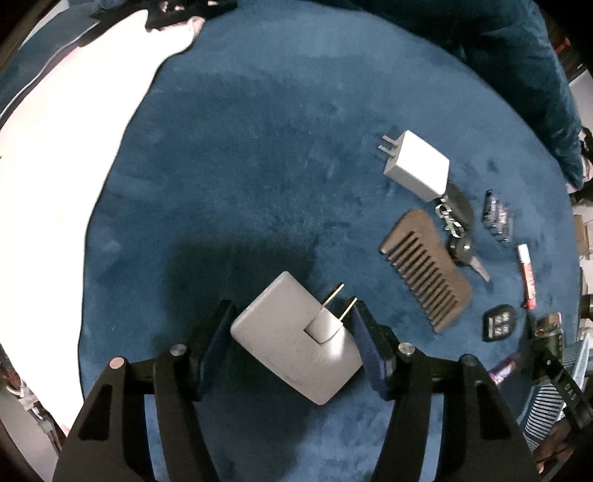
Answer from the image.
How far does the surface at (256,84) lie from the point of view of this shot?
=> 18.0 cm
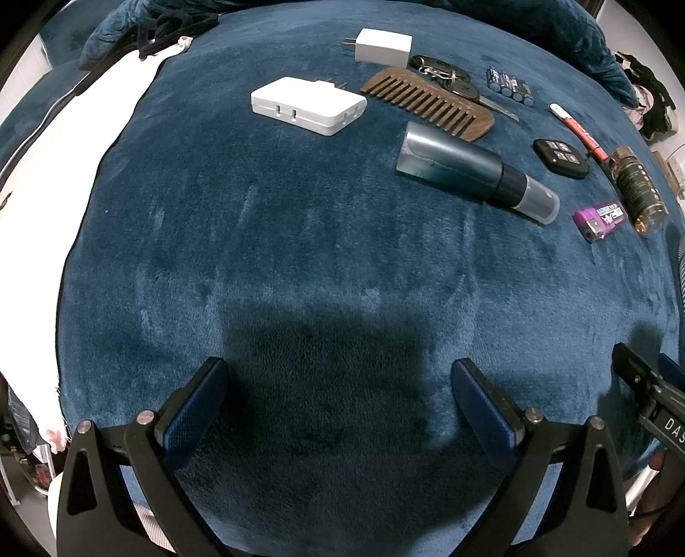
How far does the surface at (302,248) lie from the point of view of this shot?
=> 10.7 cm
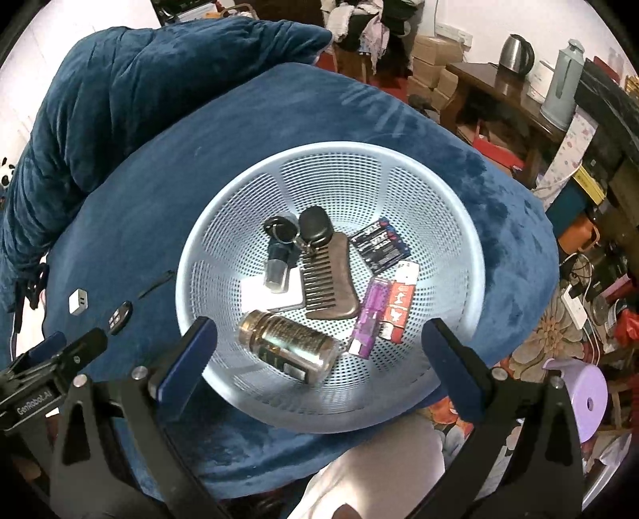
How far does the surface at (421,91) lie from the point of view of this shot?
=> 112.2 cm
